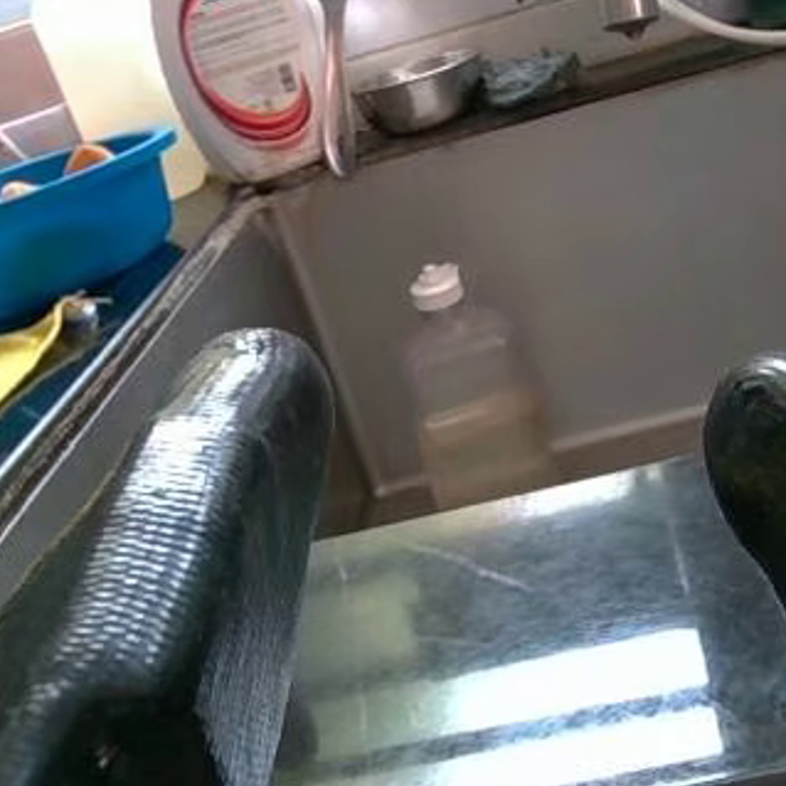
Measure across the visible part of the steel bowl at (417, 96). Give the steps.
True size ≈ 7.2 cm
Opposite edges: (369, 115), (479, 72)
Size in pixels = √((479 - 369)² + (115 - 72)²) = 118 px
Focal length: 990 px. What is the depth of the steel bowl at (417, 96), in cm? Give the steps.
Depth = focal length · true size / size in pixels = 990 · 7.2 / 118 = 60.4 cm
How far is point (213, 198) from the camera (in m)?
0.611
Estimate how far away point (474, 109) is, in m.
0.606
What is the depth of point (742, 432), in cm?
9.6
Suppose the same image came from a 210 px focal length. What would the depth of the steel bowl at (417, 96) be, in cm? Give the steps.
Depth = focal length · true size / size in pixels = 210 · 7.2 / 118 = 12.8 cm
